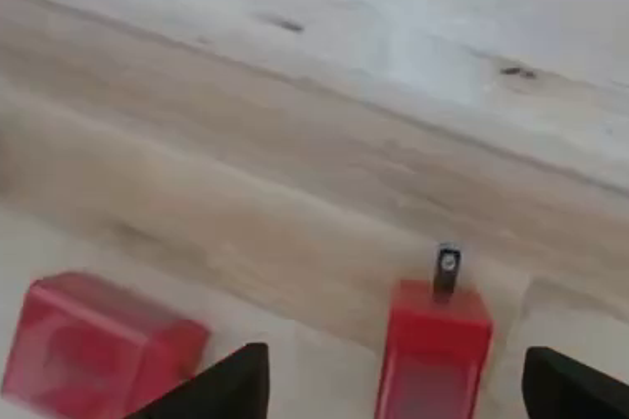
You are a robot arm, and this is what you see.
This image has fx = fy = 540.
- Is the red block at (106,350) left or right of the gripper, and by how much?
- left: 9.1 cm
- Let me know the depth of the red block at (106,350).
- 17.6 cm
